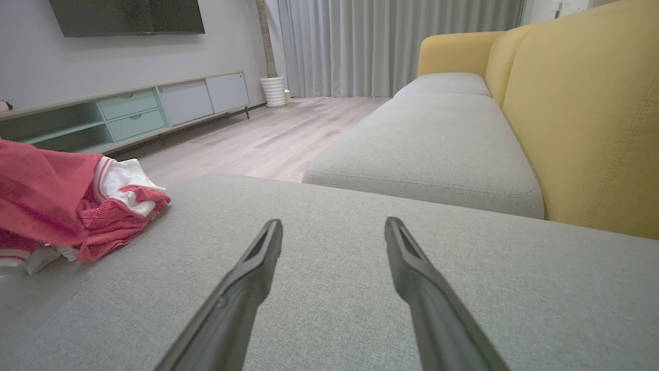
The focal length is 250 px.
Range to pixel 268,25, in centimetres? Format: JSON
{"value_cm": 325.8}

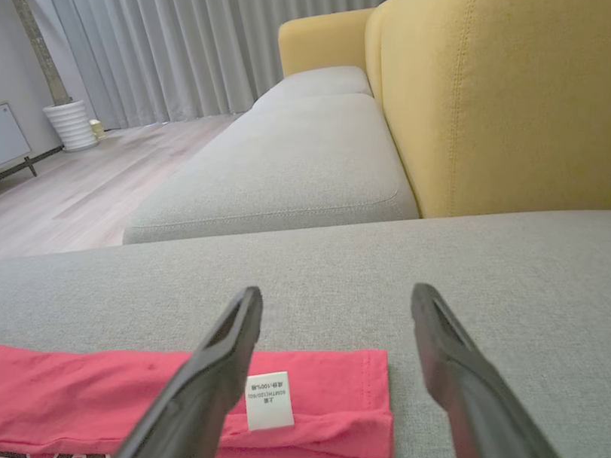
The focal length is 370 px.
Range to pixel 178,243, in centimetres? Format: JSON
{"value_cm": 52.2}

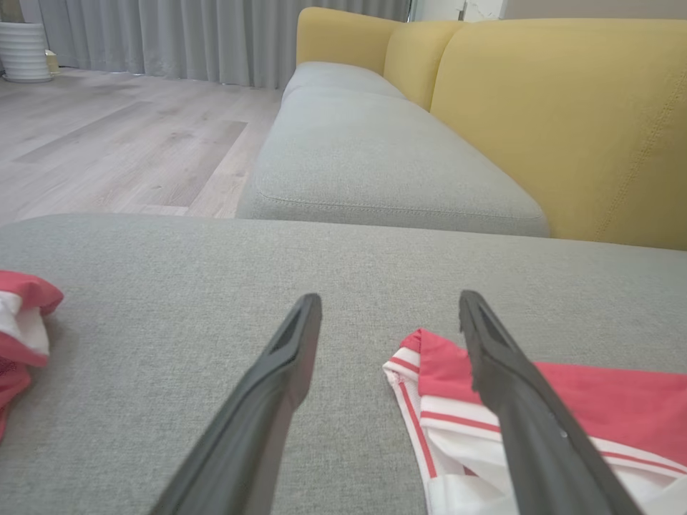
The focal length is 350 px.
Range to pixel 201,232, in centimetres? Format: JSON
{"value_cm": 37.2}

